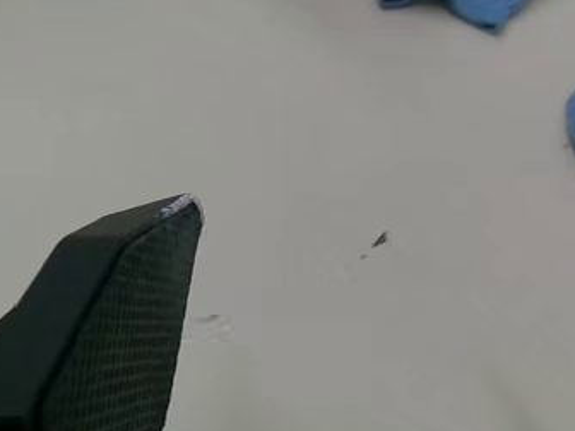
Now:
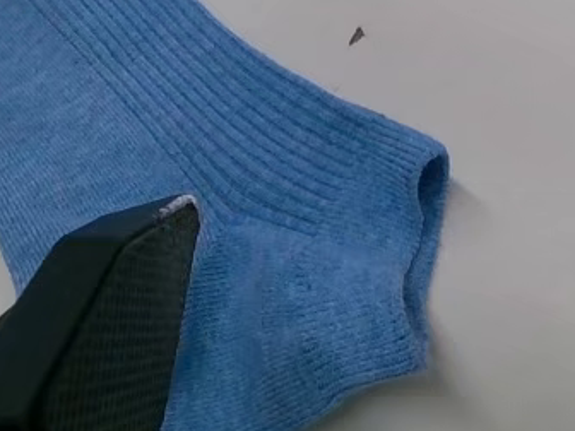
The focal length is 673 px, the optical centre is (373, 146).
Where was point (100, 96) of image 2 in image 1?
hidden
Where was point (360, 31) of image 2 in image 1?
[383, 237]
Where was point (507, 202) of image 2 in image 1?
[465, 420]
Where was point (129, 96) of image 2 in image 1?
hidden
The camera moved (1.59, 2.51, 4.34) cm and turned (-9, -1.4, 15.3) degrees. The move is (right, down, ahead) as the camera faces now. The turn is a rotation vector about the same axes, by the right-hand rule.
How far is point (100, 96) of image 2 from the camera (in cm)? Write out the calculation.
In image 1: hidden, so can't triangulate
Depth by eye ≈ 17.1 cm
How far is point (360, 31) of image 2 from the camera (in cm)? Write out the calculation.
In image 1: (383, 237)
Lens distortion: small
Without the rotation = (383, 237) rotated by (9, 1.4, -15.3) degrees = (409, 124)
Disparity in y = 124 - 31 = 93 px
Pixels from centre = 124 - 146 = -22 px
Depth = (focal length × move down - pixels from centre × move ahead) / disparity = (673 × 2.51 - (-22) × 4.34) / 93 = (1689.23 - (-95.48)) / 93 = 1784.71 / 93 = 19.2 cm
